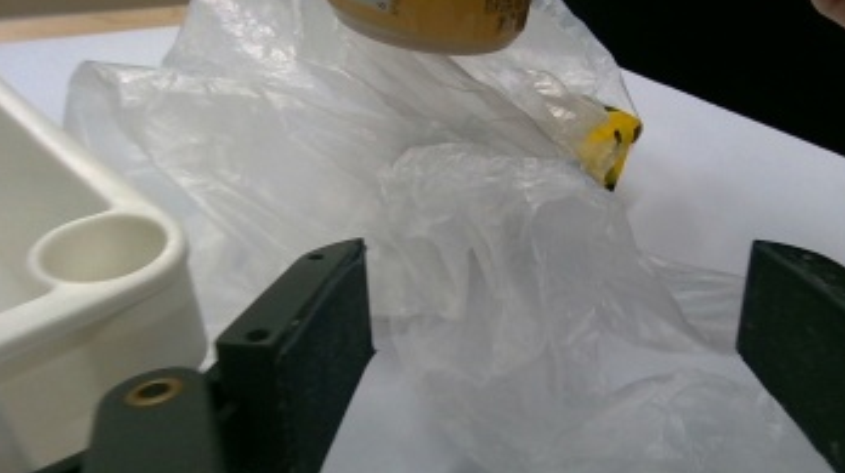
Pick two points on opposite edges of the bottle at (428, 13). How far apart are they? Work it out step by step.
Actual size ≈ 5.3 cm
Opposite edges: (338, 13), (525, 13)
Size in pixels = 525 - 338 = 187 px
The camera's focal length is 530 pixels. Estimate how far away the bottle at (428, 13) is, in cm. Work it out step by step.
Distance from the camera = focal length × actual size / size in pixels = 530 × 5.3 / 187 = 15.0 cm
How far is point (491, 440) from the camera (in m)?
0.148
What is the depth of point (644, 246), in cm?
23.8
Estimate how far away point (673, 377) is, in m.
0.173
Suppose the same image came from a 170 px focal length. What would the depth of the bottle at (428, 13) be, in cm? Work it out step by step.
Distance from the camera = focal length × actual size / size in pixels = 170 × 5.3 / 187 = 4.8 cm
